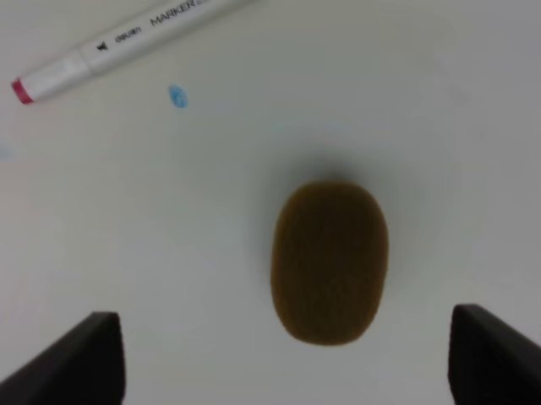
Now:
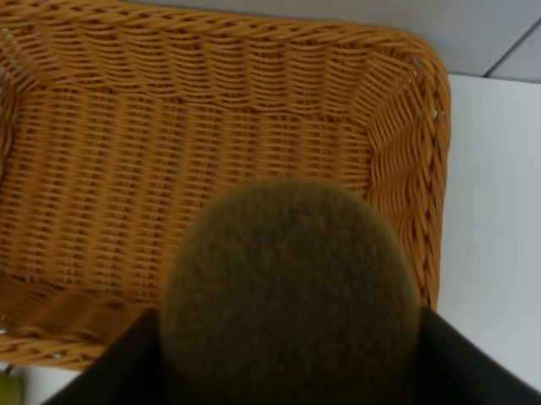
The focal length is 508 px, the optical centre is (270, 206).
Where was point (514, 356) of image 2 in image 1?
out of view
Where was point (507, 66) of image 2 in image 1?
out of view
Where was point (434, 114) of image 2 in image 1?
out of view
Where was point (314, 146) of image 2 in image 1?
out of view
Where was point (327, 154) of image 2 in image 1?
out of view
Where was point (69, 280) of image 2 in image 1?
out of view
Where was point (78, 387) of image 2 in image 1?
on the gripper
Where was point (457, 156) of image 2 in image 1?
out of view
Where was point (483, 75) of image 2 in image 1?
out of view
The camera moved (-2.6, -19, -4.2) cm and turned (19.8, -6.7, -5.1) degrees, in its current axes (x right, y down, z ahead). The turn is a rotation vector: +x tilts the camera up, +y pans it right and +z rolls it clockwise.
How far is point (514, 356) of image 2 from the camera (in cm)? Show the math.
Same point in image 1: out of view, so can't triangulate
Depth by eye ~ 31.7 cm
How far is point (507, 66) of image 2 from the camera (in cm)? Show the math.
Same point in image 1: out of view, so can't triangulate
Depth by eye ~ 34.2 cm
